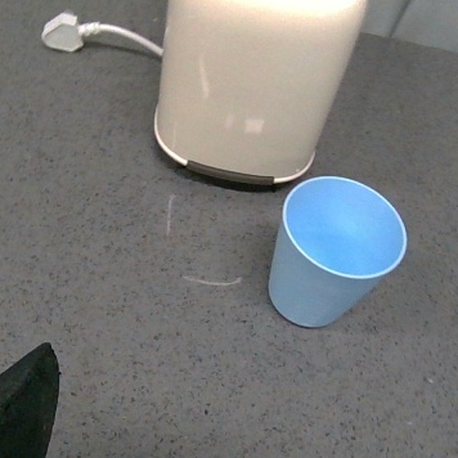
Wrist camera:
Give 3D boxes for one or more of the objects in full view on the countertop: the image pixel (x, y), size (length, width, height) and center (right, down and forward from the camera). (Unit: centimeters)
- light blue cup: [337, 237], [8.0, 7.6, 8.0], [6.5, 2.2, 34.5] cm

